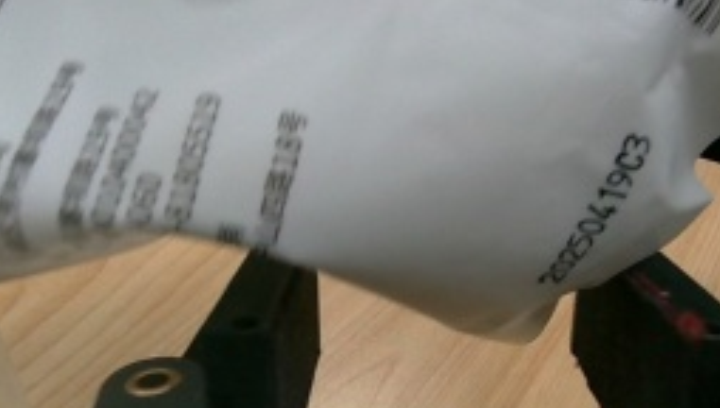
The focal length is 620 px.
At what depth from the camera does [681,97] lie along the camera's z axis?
0.201 ft

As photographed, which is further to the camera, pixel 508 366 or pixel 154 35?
pixel 508 366

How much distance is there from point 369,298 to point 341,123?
175mm

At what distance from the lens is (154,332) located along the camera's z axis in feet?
0.681

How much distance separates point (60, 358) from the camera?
197mm

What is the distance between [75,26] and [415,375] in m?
0.153

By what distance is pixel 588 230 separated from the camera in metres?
0.062

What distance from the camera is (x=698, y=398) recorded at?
63 millimetres

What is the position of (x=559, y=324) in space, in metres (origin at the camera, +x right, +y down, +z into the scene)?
(0.072, 0.043, 0.215)

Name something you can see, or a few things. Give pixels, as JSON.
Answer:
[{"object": "pouch", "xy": [284, 86]}]

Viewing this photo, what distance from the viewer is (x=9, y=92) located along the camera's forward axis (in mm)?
68

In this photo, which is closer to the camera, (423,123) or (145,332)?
(423,123)

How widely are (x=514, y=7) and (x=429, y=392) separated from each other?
0.502 ft

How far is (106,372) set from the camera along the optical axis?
0.631 ft

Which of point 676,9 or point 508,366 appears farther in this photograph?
point 508,366

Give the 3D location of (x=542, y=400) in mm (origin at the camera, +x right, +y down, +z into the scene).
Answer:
(57, 62, 186)

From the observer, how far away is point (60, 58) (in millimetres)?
69

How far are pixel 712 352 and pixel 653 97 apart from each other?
0.027 m
